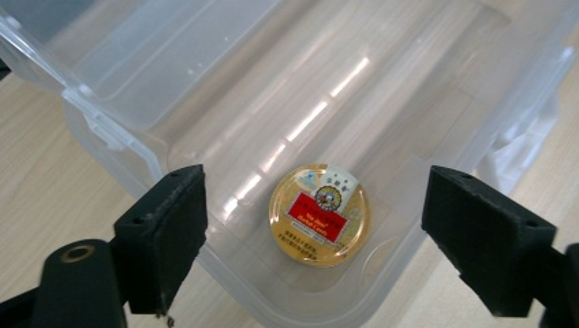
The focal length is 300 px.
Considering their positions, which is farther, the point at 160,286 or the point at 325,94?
the point at 325,94

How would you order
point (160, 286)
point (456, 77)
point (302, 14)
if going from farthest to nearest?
point (302, 14), point (456, 77), point (160, 286)

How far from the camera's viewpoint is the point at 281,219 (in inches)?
8.03

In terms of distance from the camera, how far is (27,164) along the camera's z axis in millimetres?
260

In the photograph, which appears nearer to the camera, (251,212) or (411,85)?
(251,212)

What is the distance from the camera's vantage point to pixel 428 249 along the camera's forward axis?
215mm

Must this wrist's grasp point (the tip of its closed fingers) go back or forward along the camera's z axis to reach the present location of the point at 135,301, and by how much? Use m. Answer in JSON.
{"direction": "back", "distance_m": 0.047}

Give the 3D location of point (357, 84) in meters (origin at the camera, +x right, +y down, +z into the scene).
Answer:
(0.059, -0.071, 0.261)

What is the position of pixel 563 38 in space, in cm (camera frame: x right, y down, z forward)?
(24.2, -11.1, 26.1)

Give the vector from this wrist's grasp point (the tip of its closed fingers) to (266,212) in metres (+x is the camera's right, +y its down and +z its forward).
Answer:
(-0.027, 0.030, 0.118)

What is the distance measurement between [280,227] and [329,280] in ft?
0.18

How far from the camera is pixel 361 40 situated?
0.900 ft

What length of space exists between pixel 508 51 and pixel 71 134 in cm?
39.8

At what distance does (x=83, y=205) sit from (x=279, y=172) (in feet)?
0.54

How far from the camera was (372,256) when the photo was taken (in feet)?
0.71

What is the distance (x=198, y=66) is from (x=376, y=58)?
16.4 centimetres

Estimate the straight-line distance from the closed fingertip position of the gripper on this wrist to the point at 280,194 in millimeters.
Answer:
98

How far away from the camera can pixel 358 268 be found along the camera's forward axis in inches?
8.43

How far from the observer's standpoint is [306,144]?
0.809 feet

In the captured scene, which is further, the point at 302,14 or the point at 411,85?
the point at 302,14

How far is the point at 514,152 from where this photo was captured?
0.18m

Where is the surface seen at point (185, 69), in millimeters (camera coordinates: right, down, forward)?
(-98, -89, 278)

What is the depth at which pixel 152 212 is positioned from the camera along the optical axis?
0.07 m

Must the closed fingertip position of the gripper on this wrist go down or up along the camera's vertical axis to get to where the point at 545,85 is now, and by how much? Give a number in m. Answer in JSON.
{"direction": "up", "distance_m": 0.045}

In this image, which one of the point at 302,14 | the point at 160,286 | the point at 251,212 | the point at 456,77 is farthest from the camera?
the point at 302,14

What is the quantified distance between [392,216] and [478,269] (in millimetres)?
153

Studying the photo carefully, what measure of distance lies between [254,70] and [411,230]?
190 mm
